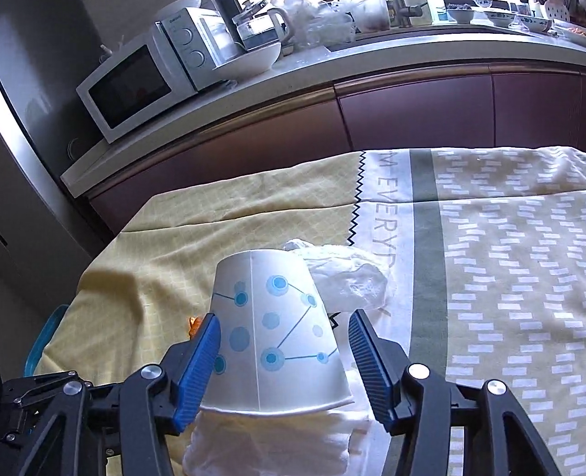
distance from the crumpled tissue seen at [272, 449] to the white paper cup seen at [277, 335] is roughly 55mm
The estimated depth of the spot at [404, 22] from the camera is 686mm.
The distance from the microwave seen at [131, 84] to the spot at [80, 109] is 263mm.
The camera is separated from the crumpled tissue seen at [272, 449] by 99mm.
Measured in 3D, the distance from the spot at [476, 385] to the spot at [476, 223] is 122mm.
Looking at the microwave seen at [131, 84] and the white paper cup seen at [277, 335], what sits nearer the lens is the white paper cup.
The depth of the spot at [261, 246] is 249mm.
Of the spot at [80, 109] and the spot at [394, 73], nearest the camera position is the spot at [394, 73].
